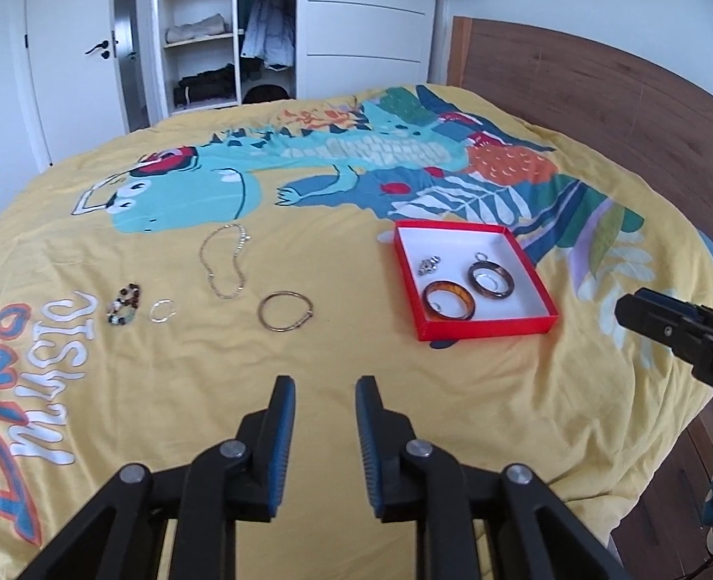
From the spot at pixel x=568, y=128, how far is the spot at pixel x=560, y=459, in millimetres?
Around 1089 mm
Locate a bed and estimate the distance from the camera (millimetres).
x=167, y=367, 331 mm
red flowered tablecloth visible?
No
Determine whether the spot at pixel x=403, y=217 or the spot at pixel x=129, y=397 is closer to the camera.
The spot at pixel x=129, y=397
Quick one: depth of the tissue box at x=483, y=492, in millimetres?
Not in this picture
